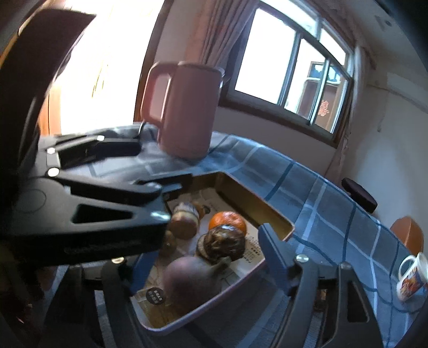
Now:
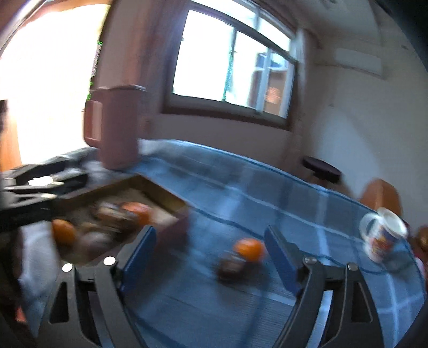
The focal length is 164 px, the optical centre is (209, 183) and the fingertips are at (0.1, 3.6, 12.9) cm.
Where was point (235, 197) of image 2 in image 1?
[310, 216]
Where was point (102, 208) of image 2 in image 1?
[181, 213]
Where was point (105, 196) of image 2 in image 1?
[179, 193]
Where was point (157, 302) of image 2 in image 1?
[250, 335]
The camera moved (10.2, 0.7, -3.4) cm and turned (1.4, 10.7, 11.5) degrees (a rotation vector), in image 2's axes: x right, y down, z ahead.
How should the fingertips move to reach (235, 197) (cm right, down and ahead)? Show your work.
Match in image 1: (310, 216)
Lens distortion: too large to triangulate
Estimated depth: about 34.4 cm
Right of the camera: about 5.6 cm
Down from the camera: about 2.9 cm
From the fingertips = (right, down, depth) - fingertips = (5.6, 2.9, 34.4) - (0.1, 3.6, 12.9) = (5.5, -0.7, 21.5) cm
Would closing now pinch that exact spot? no
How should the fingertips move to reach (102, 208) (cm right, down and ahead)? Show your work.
Match in image 1: (181, 213)
Lens distortion: too large to triangulate
Estimated depth: about 20.6 cm
Right of the camera: about -16.0 cm
Down from the camera: about 3.8 cm
From the fingertips = (right, down, depth) - fingertips = (-16.0, 3.8, 20.6) - (0.1, 3.6, 12.9) = (-16.1, 0.2, 7.7) cm
Would closing now pinch that exact spot? no
